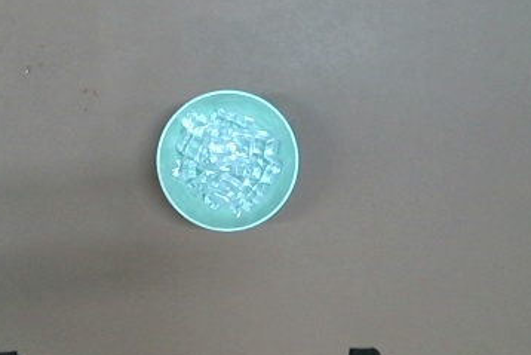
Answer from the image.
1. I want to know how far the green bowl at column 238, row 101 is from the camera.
Roughly 22.0 in
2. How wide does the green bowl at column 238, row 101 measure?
Roughly 5.4 in
